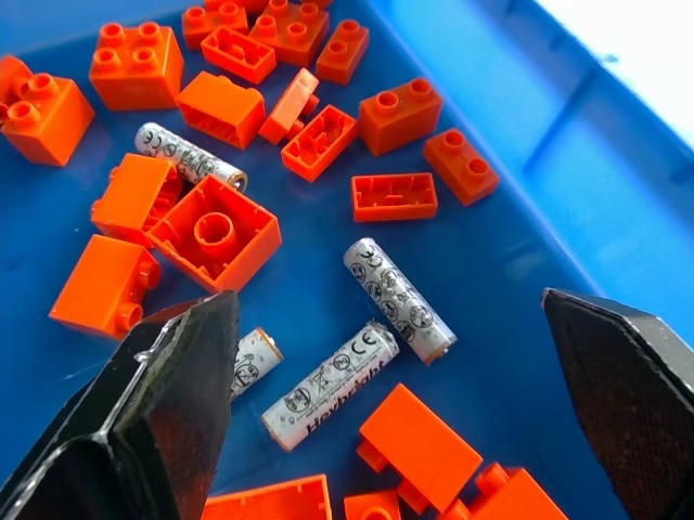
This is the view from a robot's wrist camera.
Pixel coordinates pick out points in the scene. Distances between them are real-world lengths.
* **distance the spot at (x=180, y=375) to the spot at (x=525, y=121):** 14.2 cm.
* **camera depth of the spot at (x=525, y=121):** 15.2 cm.
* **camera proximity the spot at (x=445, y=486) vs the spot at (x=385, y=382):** The spot at (x=445, y=486).
